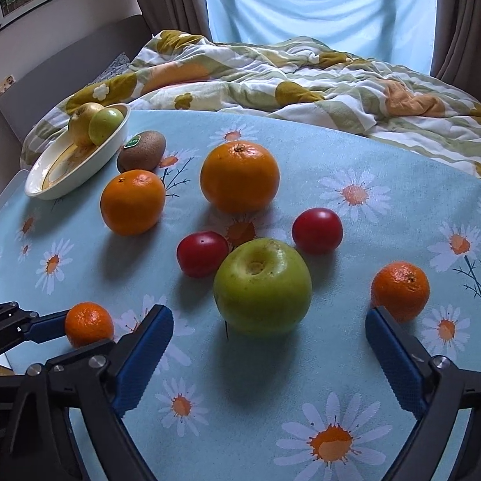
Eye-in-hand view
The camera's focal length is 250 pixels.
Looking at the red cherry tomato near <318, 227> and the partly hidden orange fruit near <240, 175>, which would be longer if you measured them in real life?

The partly hidden orange fruit

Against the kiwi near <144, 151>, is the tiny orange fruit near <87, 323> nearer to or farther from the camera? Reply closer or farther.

Closer

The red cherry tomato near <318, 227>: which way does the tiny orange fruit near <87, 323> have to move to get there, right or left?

Right

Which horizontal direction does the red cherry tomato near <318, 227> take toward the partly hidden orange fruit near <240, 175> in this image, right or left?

Left

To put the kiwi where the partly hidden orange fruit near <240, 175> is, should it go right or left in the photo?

Right

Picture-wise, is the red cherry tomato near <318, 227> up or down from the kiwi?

Down

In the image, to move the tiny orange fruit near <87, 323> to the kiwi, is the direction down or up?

Up

